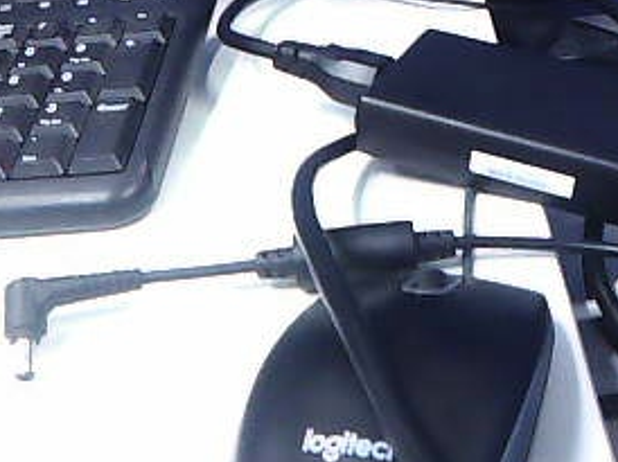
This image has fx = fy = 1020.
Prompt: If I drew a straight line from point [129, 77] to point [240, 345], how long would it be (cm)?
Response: 13.3 cm

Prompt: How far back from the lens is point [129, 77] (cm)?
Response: 37.1 cm

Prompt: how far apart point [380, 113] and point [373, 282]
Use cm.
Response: 8.6 cm

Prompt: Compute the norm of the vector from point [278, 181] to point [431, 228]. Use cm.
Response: 6.1 cm

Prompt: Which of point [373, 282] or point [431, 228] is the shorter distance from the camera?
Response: point [373, 282]

